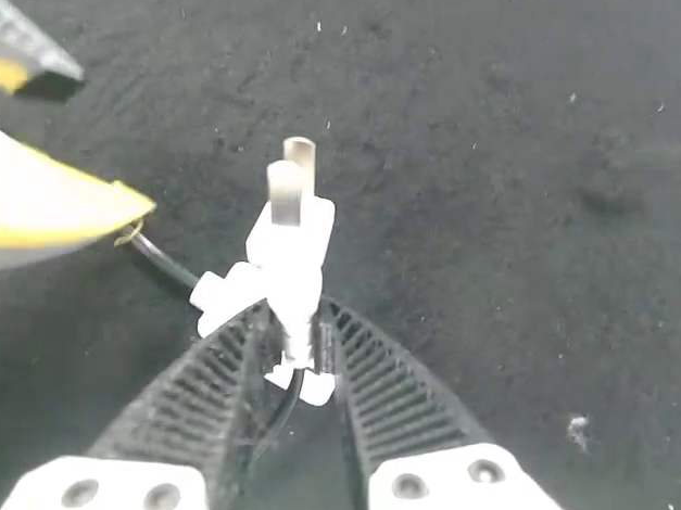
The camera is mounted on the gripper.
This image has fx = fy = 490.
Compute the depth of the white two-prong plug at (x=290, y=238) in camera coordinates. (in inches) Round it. Around 4 in.
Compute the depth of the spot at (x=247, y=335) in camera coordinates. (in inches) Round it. Around 4 in.
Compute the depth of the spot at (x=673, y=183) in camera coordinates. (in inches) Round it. Around 9 in.
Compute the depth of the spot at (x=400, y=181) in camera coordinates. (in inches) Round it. Around 8 in.
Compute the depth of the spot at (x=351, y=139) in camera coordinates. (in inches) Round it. Around 8 in.
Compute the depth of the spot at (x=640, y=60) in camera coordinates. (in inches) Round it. Around 9 in.
